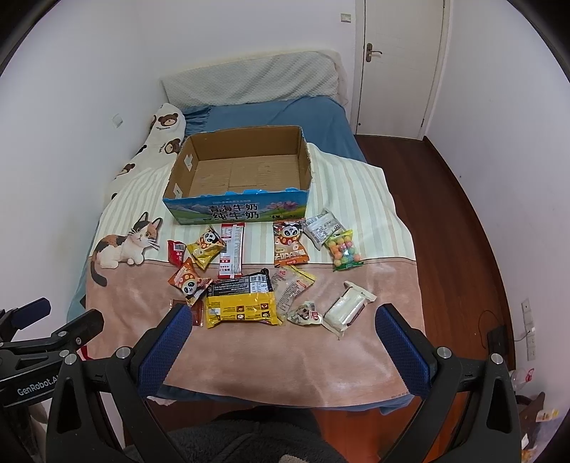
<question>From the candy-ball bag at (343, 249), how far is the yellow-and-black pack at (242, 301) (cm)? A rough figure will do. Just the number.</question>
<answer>25</answer>
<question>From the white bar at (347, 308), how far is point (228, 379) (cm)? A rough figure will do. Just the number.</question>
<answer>28</answer>
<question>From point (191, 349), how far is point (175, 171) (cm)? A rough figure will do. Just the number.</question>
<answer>43</answer>
